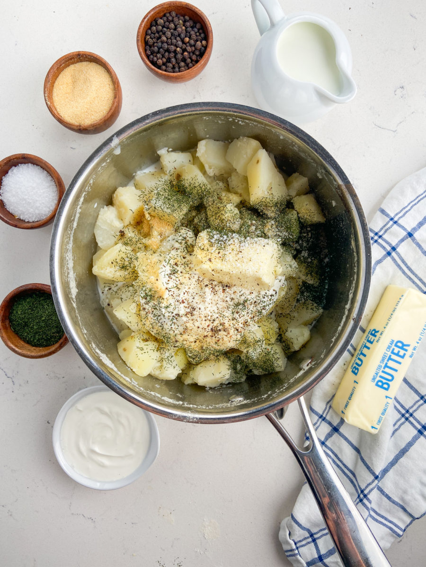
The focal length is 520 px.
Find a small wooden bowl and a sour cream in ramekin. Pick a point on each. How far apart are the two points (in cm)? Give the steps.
Small wooden bowl: at (54, 76), depth: about 40.1 cm
Sour cream in ramekin: at (104, 439), depth: about 42.9 cm
Difference across the image: about 29.1 cm
Depth difference = 42.9 - 40.1 = 2.8 cm
Distance = sqrt(difference across the image^2 + depth difference^2) = sqrt(29.1^2 + 2.8^2) = 29.2 cm
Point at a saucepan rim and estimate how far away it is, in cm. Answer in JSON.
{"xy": [361, 252], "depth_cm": 35.0}
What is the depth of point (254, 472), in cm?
44.6
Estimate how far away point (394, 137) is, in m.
0.433
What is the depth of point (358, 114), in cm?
43.1
